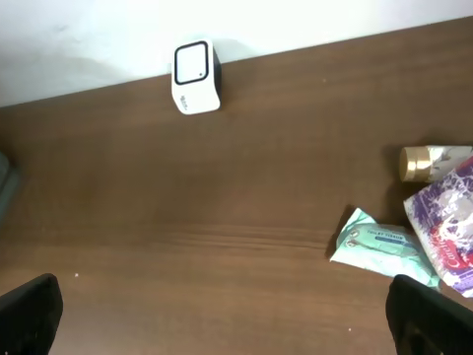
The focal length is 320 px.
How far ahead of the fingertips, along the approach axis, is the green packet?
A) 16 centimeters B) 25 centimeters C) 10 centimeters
B) 25 centimeters
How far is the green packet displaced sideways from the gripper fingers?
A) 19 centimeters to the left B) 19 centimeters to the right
B) 19 centimeters to the right
